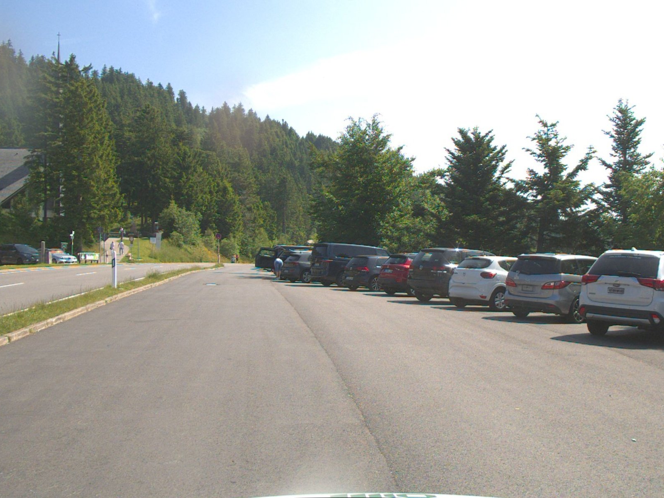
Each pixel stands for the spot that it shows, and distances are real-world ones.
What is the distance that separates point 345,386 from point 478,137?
27.4 m

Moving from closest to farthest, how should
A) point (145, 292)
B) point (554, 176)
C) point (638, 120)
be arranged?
point (145, 292) → point (638, 120) → point (554, 176)

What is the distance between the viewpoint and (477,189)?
110 ft

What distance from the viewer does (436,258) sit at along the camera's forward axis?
68.6 ft

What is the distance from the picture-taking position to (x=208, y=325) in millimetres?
12821

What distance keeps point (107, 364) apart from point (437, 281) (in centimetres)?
1342

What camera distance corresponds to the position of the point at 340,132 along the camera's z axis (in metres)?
40.2

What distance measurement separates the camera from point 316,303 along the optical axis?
60.5 ft

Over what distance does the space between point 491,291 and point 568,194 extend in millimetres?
14433

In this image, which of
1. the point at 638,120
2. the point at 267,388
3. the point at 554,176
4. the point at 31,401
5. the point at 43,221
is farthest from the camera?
the point at 43,221

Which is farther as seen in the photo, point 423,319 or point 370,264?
point 370,264

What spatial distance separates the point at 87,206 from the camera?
245 feet

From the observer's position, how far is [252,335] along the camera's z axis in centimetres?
1155

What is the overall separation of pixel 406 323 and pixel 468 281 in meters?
5.38

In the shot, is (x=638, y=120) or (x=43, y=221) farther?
(x=43, y=221)

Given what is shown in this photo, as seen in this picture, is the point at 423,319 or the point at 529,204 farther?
the point at 529,204

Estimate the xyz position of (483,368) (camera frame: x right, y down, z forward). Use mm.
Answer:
(1993, 1494, 8762)

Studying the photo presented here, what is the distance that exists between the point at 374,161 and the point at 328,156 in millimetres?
10251

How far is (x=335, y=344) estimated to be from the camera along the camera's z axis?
10580 millimetres

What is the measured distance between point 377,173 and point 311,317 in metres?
25.9

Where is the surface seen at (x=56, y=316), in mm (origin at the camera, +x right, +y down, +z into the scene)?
(-5403, 1261, 13299)

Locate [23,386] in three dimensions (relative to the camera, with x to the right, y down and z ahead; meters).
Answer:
(-3.32, 1.41, 7.30)

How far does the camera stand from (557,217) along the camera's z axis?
3097cm
